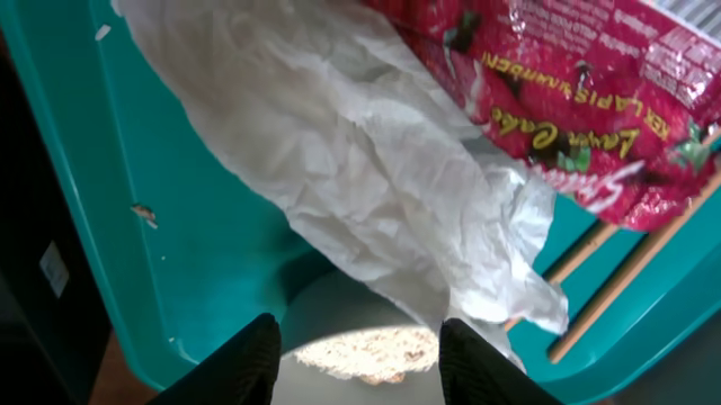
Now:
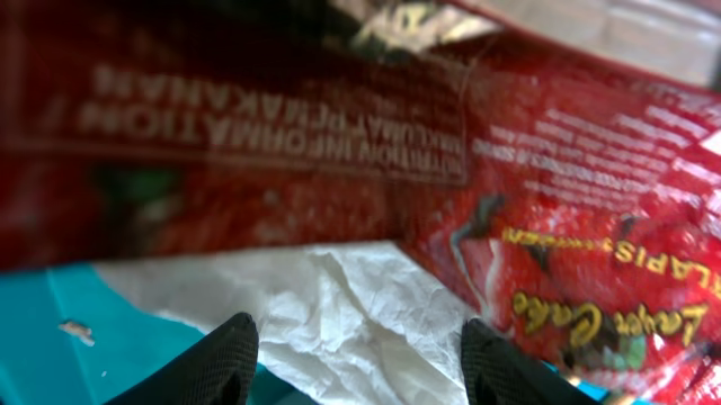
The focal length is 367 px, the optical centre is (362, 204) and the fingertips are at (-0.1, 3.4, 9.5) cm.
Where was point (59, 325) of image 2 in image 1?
[130, 207]
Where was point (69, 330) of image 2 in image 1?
[138, 212]
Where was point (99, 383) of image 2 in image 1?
[159, 267]
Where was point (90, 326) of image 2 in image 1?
[154, 211]
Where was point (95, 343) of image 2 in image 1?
[157, 228]
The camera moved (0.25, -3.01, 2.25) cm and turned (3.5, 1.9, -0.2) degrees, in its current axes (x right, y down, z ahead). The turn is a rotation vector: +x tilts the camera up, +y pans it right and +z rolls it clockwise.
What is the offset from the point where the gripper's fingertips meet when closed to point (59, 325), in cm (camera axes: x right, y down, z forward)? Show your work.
Same point in image 1: (130, 207)
Lens distortion: small
Without the rotation = (130, 207) rotated by (-3.5, -1.9, 0.2) degrees = (112, 229)
Shift in y = 229 - 325 = -96 px
Pixels from centre = 229 - 204 = 25 px
Depth = (focal length * move down - pixels from centre * move ahead) / shift = (367 * (-3.01) - 25 * 2.25) / (-96) = (-1104.67 - 56.25) / (-96) = -1160.92 / (-96) = 12.1 cm
Right of the camera ~ -10.1 cm
Down from the camera ~ 4.1 cm
Offset = (right, down, depth) - fingertips = (-10.1, 4.1, 12.1) - (-0.1, 3.4, 9.5) = (-10.0, 0.7, 2.6) cm
Between the fingers? no
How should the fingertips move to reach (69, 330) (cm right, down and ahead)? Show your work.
Same point in image 1: (138, 212)
Lens distortion: small
Without the rotation = (138, 212) rotated by (-3.5, -1.9, 0.2) degrees = (120, 234)
Shift in y = 234 - 330 = -96 px
Pixels from centre = 234 - 204 = 30 px
Depth = (focal length * move down - pixels from centre * move ahead) / shift = (367 * (-3.01) - 30 * 2.25) / (-96) = (-1104.67 - 67.5) / (-96) = -1172.17 / (-96) = 12.2 cm
Right of the camera ~ -9.9 cm
Down from the camera ~ 4.3 cm
Offset = (right, down, depth) - fingertips = (-9.9, 4.3, 12.2) - (-0.1, 3.4, 9.5) = (-9.8, 0.9, 2.7) cm
Between the fingers? no
